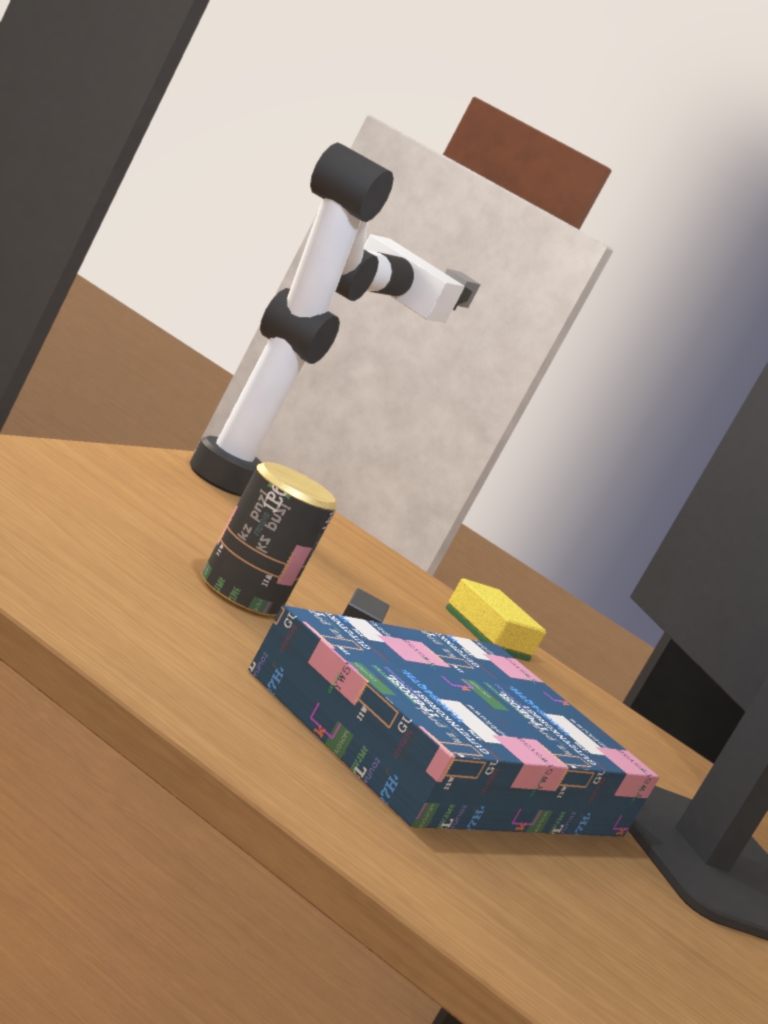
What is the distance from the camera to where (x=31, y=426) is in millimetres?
4688

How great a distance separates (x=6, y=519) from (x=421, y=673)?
34.0 cm

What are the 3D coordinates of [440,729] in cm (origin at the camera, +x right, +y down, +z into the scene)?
(3.9, 15.0, 118.0)

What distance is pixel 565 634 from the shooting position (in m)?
5.578

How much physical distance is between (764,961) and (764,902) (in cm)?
9.6

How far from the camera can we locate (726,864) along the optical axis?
1367mm

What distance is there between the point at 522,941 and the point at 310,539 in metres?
0.430

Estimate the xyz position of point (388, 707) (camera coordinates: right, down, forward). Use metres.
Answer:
(0.003, 0.135, 1.181)

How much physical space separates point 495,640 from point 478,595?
5.5cm

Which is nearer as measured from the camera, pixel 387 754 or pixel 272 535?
pixel 387 754

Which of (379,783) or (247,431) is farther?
(247,431)

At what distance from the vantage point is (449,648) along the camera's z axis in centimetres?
137.7

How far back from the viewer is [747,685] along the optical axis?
143.7 centimetres

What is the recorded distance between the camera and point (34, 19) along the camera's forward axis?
11.458 feet

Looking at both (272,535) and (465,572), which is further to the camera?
(465,572)

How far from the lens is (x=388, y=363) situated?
11.953 ft

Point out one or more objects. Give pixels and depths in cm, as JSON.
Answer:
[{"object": "box", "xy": [450, 728], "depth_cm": 119.2}, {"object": "can", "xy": [269, 539], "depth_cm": 137.9}]

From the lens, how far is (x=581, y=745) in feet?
4.307
